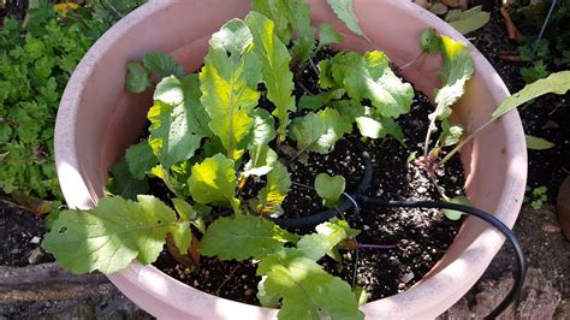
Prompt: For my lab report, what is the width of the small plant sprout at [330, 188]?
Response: 30 millimeters.

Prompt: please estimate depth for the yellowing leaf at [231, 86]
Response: 878 millimeters.

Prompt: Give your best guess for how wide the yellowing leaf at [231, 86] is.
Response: 48 millimeters.

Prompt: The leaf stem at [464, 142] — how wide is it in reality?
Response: 5 millimeters.

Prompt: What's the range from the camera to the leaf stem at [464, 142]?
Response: 980 millimeters.

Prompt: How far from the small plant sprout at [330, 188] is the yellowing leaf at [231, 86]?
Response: 135 millimeters.

